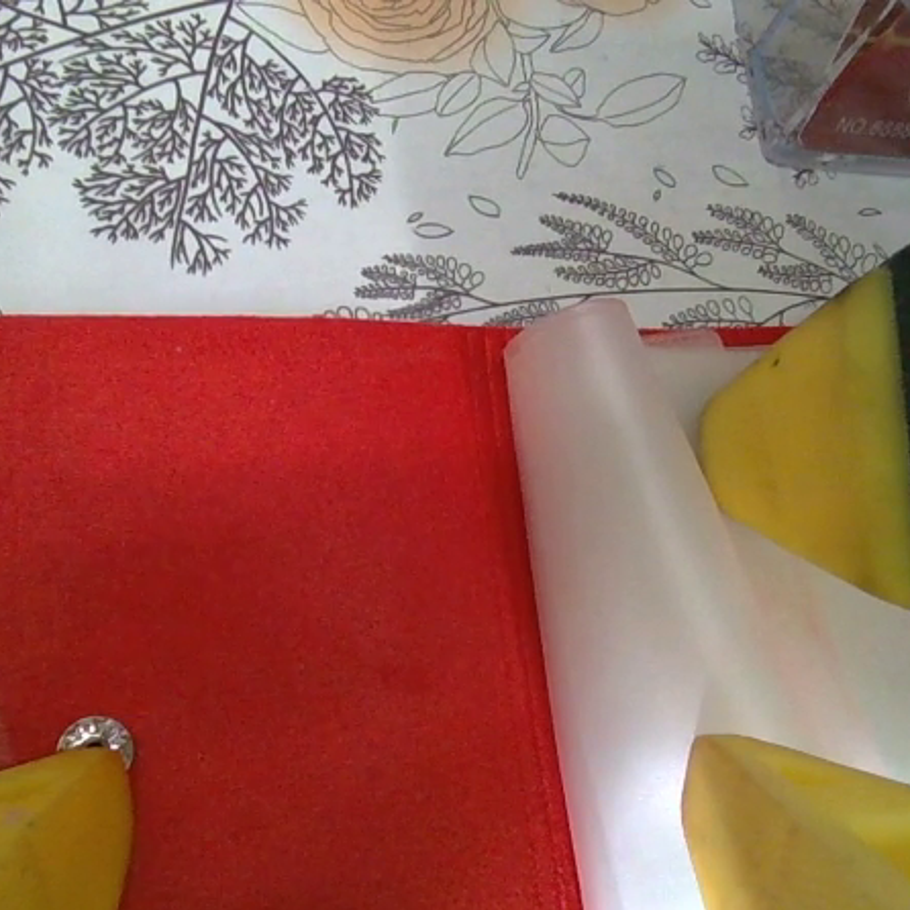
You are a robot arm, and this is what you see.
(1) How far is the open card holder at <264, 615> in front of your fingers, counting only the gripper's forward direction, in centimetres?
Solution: 1.6 centimetres
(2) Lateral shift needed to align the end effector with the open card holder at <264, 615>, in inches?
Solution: 0.7 inches left
